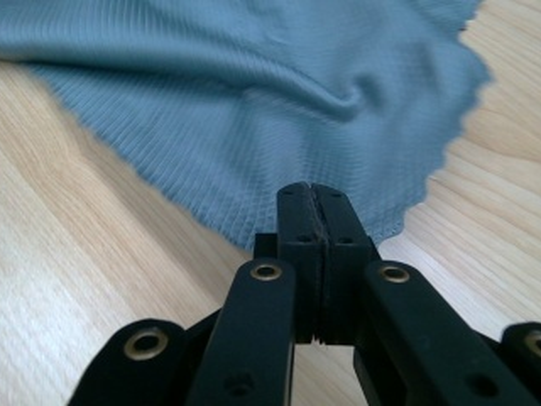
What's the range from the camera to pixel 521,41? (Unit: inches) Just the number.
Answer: 7.8
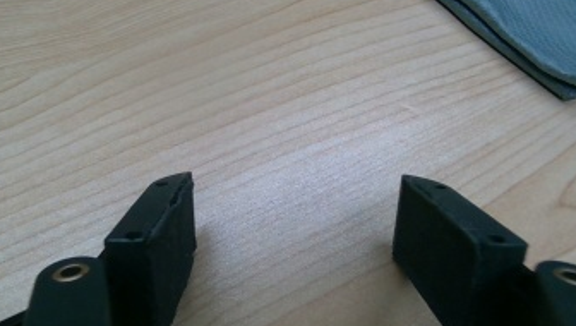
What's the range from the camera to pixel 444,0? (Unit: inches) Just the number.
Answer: 6.9
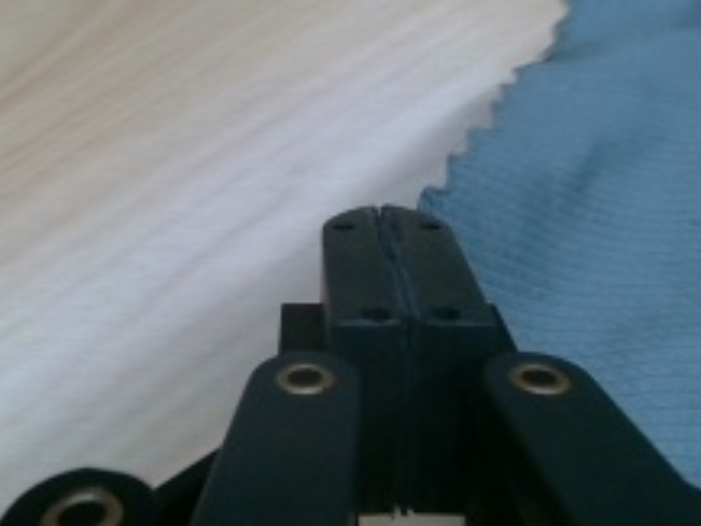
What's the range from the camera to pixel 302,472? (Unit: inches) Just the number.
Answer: 2.4
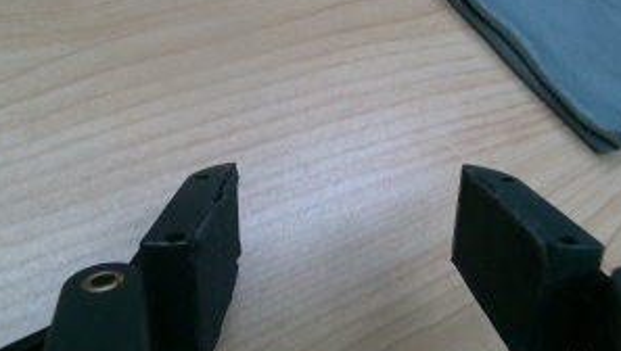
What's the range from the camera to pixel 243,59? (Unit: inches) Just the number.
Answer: 5.9
